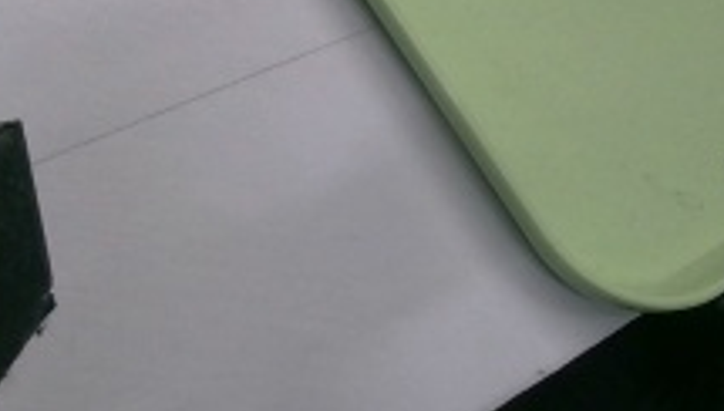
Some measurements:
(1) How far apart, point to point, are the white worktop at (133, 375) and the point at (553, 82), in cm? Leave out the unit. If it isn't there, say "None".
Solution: 14.1
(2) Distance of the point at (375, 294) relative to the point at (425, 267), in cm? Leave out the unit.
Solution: 1.6
